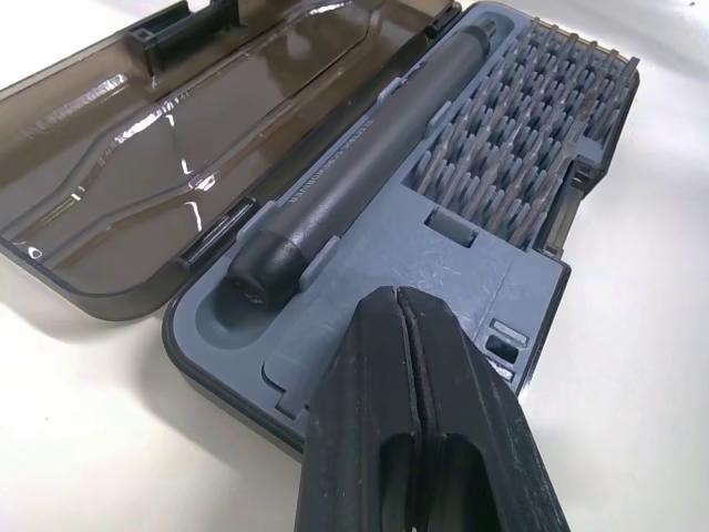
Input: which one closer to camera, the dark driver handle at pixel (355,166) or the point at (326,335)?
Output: The point at (326,335)
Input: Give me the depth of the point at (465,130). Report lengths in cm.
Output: 14 cm
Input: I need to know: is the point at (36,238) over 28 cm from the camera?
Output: No
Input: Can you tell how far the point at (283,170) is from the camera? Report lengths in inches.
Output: 5 in
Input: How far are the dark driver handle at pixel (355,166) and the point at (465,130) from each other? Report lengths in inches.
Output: 2 in
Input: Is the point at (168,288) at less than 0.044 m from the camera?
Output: No
